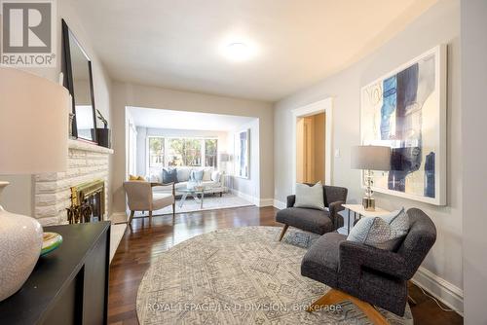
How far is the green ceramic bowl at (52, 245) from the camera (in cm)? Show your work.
Endpoints: (45, 232), (45, 254)
Real span ≈ 10.0 cm
Span in the image = 254 - 232 = 22 px
Focal length ≈ 210 px
Distance = focal length * real span / span in the image = 210 * 10.0 / 22 = 95.5 cm
